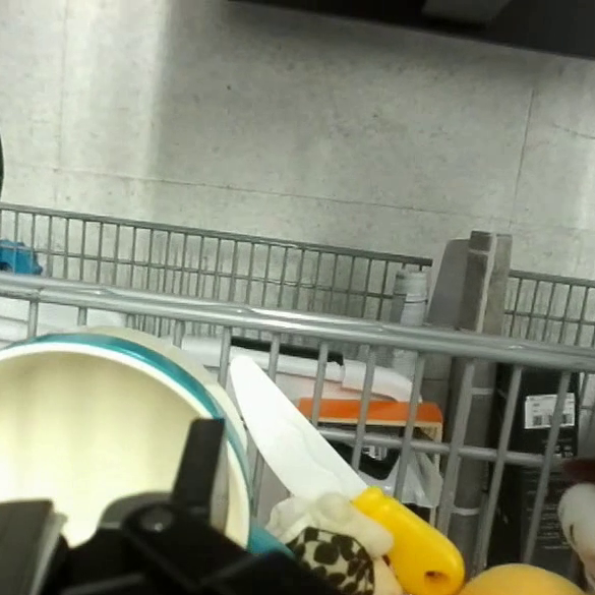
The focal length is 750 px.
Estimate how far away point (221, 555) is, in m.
0.101
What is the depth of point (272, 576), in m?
0.093
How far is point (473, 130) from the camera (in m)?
0.994
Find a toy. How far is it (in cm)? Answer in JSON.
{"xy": [516, 586], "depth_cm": 29.4}
